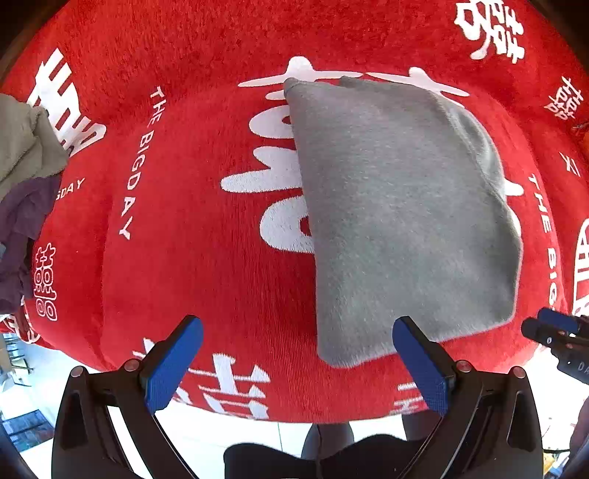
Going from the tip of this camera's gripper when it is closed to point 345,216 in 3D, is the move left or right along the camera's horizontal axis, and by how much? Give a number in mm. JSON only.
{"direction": "right", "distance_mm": 34}

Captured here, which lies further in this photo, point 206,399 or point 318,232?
point 206,399

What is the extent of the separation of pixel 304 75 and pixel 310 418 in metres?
0.452

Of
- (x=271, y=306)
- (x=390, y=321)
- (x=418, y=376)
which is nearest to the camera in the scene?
(x=418, y=376)

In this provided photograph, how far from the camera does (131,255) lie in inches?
9.45

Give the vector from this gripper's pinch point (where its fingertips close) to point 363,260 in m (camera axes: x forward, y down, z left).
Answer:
(0.020, -0.028, -0.046)

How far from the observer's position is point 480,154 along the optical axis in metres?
0.151

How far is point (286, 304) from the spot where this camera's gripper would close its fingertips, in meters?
0.075

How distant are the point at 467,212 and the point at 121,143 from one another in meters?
0.520

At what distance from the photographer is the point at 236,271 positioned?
0.213 m

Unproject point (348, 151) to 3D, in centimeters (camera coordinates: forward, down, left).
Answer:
(16.3, -7.7, -4.1)

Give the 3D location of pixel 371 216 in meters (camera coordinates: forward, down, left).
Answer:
(0.152, -0.023, -0.053)

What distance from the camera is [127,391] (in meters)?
0.050

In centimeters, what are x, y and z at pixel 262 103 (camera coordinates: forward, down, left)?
(25.2, -19.1, 4.4)

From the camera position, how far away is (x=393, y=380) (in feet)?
0.618

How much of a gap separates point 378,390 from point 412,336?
0.153m

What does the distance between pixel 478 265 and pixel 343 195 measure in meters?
0.133

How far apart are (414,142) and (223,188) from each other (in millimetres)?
194

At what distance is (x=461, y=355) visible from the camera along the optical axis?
0.177 metres

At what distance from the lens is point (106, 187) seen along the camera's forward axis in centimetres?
28.0

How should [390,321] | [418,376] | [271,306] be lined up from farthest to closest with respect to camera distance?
[271,306]
[390,321]
[418,376]

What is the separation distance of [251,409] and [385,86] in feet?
1.312

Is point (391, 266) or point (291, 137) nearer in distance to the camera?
point (391, 266)

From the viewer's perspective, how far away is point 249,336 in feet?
0.672

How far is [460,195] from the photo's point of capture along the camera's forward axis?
151 mm

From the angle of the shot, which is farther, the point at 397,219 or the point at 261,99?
the point at 261,99

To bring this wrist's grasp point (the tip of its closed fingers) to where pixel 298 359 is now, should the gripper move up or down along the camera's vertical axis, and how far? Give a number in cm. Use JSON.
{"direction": "down", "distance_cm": 6.9}
